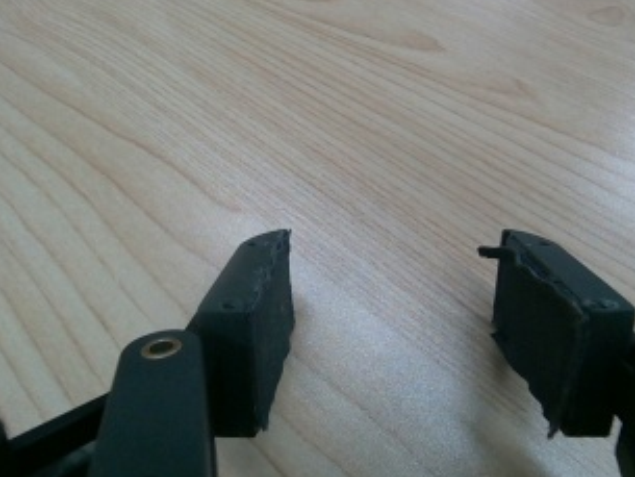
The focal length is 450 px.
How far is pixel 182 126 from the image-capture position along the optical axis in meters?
0.147

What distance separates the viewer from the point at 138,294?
117 mm

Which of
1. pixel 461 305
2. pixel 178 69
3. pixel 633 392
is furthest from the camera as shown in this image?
pixel 178 69

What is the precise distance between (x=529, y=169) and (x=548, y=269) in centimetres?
6.5

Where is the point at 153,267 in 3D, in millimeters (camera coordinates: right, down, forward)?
(-42, 8, 121)

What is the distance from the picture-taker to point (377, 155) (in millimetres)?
135

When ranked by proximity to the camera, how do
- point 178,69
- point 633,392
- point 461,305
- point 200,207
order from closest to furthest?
point 633,392, point 461,305, point 200,207, point 178,69

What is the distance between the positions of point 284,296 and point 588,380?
0.053 meters

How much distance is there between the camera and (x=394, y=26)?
16.7 centimetres

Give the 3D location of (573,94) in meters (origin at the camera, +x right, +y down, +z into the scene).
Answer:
(0.085, -0.048, 0.143)

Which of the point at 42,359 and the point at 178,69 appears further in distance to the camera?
the point at 178,69

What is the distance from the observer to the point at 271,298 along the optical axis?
79 millimetres

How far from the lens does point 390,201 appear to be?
12.6cm

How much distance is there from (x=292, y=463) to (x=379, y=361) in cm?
2.8

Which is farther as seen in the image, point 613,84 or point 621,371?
point 613,84

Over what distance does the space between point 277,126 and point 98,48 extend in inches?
3.09

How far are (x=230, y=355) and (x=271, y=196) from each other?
2.67 inches

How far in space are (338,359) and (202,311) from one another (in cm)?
4.6

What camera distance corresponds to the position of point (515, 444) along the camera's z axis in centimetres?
9.1

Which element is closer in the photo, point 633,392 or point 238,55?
point 633,392

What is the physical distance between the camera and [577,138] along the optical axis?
0.133 metres

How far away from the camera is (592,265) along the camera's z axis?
0.111 metres

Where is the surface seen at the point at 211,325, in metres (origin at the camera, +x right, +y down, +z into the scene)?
(-0.015, 0.013, 0.068)
